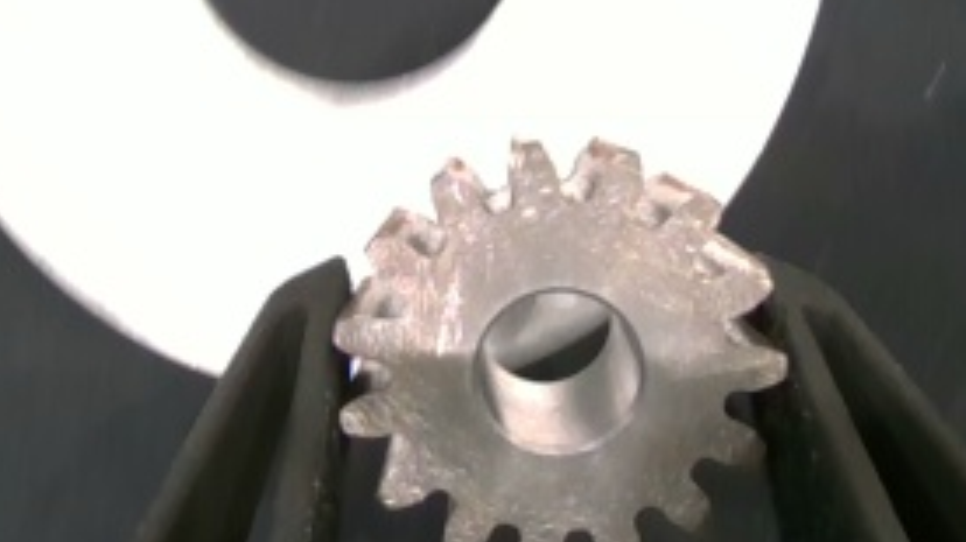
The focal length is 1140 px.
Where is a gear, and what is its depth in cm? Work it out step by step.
Position in the image: (551, 414)
Edge pixels: (386, 222), (691, 463)
Size in the image = sqrt((691 - 386)**2 + (463 - 222)**2) = 389 px
Real size ~ 3.6 cm
Depth = focal length * real size / size in the image = 1140 * 3.6 / 389 = 10.6 cm
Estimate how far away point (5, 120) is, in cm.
17.4
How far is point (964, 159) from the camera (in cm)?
17.0
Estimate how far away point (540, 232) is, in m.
0.103
